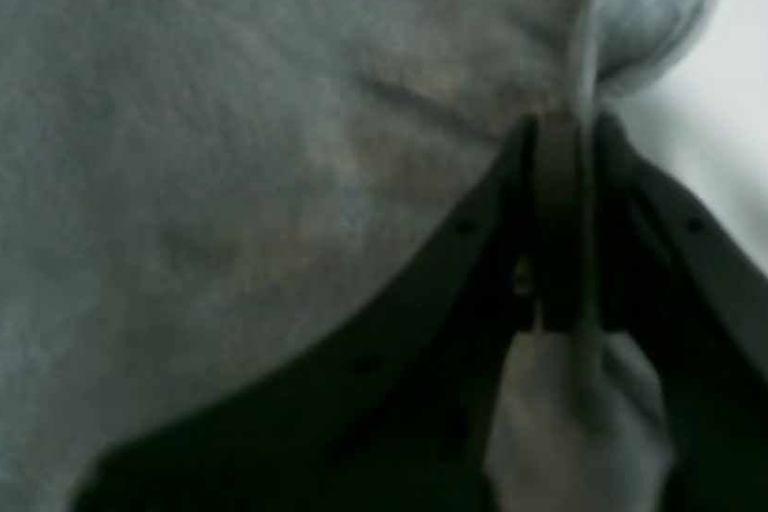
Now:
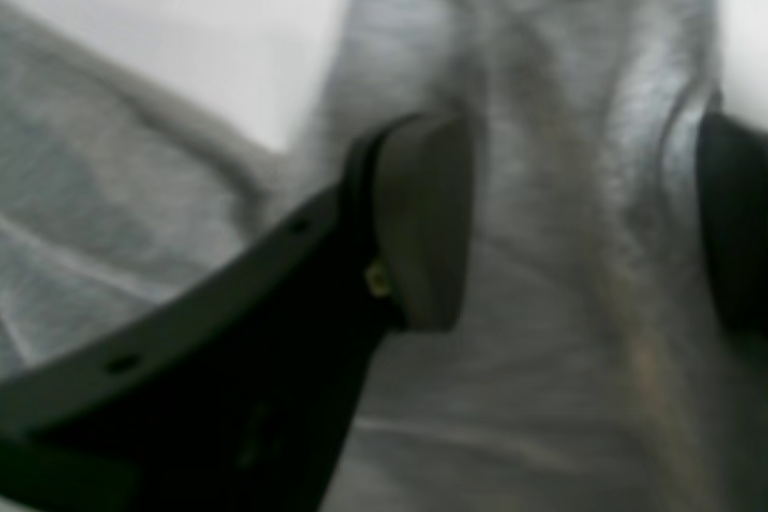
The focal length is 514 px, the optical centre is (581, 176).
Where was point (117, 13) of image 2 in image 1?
out of view
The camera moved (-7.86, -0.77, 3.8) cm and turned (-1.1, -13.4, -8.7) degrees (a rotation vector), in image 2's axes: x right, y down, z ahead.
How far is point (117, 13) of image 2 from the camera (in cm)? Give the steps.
Match in image 1: out of view, so can't triangulate
Depth ≈ 19.9 cm
